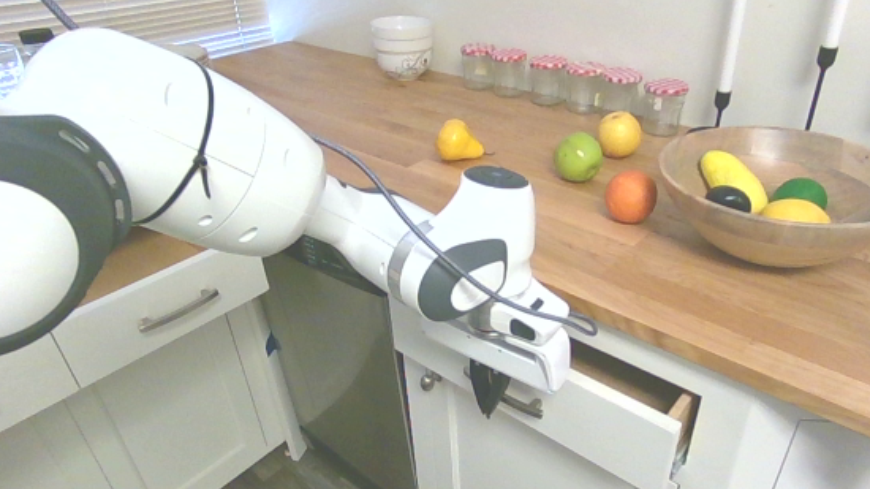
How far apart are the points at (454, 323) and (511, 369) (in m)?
0.090
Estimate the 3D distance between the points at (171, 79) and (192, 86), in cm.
1.1
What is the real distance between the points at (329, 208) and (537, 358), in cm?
28.8
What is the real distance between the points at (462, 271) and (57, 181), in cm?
34.8
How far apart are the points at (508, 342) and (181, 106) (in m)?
0.464
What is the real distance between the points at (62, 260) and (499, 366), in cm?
53.5
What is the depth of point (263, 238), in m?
0.401
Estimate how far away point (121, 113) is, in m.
0.311
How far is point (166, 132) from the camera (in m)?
0.326
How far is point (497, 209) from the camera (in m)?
0.599
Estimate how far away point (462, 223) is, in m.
0.583
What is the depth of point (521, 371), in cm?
71.7
